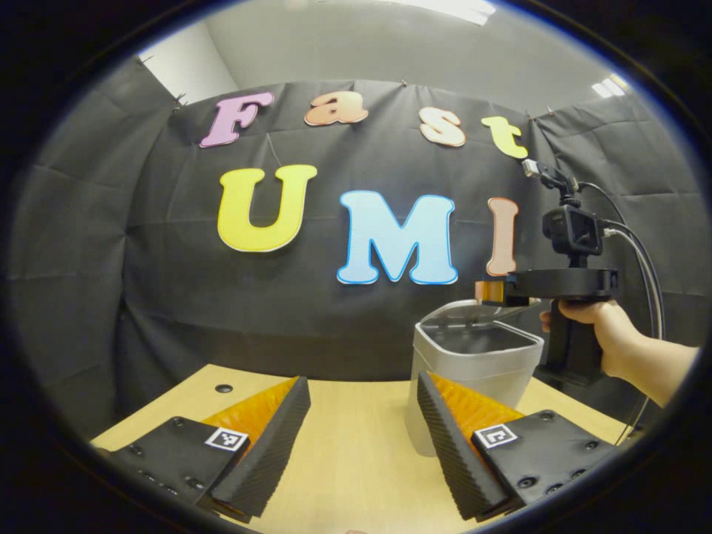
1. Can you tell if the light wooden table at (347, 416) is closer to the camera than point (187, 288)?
yes
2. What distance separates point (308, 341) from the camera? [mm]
About 733 mm from the camera.
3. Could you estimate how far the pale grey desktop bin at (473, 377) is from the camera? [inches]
12.0 in from the camera.
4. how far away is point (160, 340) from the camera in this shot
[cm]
It's 71.0 cm away.
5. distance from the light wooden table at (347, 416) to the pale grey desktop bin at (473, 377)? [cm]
Around 39.7 cm, point to point.
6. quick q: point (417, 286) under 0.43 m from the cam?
no
